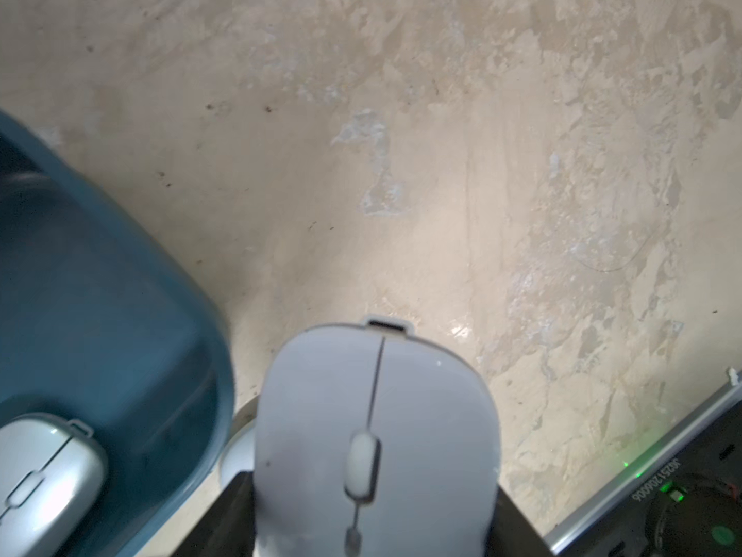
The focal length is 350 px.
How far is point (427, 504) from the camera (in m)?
0.073
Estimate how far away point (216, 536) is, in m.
0.070
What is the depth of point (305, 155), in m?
0.180
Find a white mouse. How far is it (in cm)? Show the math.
Location: (378, 457)
Opposite edges: (255, 462), (499, 465)
Size in the image = √((499 - 255)² + (465 - 462)²) = 244 px
Real size ≈ 5.5 cm
Depth = focal length × real size / size in the image = 350 × 5.5 / 244 = 7.9 cm
